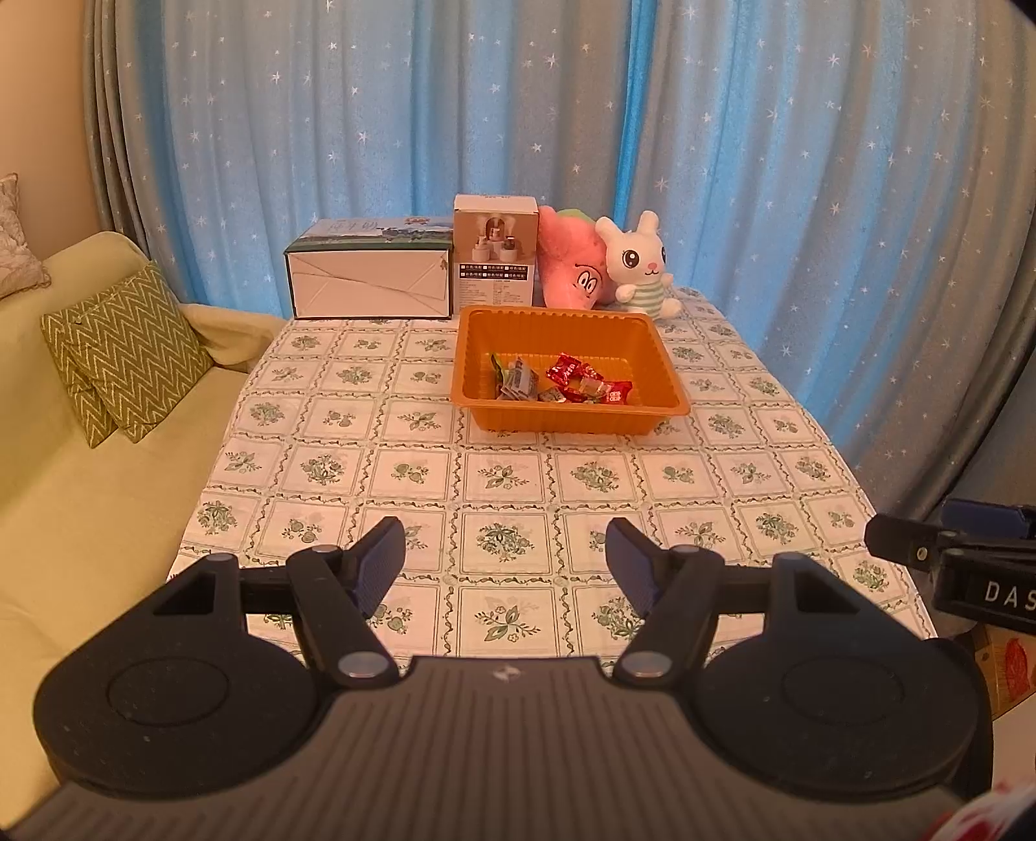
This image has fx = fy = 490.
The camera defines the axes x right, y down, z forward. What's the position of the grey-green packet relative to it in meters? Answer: 0.011, -0.032, 0.581
